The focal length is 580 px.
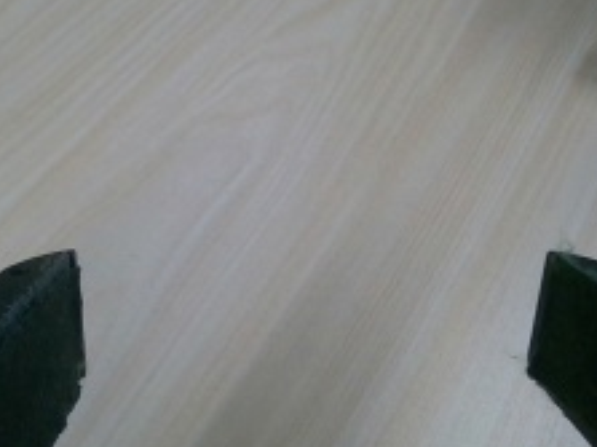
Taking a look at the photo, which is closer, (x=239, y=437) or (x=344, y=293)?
(x=239, y=437)

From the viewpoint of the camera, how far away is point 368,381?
0.638ft

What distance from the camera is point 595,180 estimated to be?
24.5 cm

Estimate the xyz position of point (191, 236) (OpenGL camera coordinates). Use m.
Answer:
(-0.040, -0.005, -0.212)

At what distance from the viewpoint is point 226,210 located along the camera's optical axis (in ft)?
0.720

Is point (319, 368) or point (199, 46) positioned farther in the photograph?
point (199, 46)

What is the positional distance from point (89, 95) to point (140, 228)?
68mm

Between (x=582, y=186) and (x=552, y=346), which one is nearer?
(x=552, y=346)

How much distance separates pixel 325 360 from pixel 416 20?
0.171 meters

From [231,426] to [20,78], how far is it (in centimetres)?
16.9

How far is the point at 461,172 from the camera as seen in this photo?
0.240m

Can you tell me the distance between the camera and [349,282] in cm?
21.1

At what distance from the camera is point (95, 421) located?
17.8cm

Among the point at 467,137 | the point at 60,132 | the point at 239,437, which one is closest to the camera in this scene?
the point at 239,437

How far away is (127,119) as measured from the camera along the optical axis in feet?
0.771

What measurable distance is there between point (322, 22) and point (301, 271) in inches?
5.00

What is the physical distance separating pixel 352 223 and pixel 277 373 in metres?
0.065

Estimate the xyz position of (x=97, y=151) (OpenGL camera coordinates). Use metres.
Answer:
(-0.080, 0.029, -0.226)

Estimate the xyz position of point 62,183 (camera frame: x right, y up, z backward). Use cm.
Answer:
(-9.0, 1.5, -21.8)

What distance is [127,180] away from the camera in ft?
0.725

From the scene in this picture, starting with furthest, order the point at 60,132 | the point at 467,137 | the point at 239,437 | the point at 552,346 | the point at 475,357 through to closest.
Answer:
the point at 467,137, the point at 60,132, the point at 475,357, the point at 239,437, the point at 552,346

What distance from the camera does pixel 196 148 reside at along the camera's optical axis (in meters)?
0.232

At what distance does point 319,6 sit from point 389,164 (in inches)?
3.62
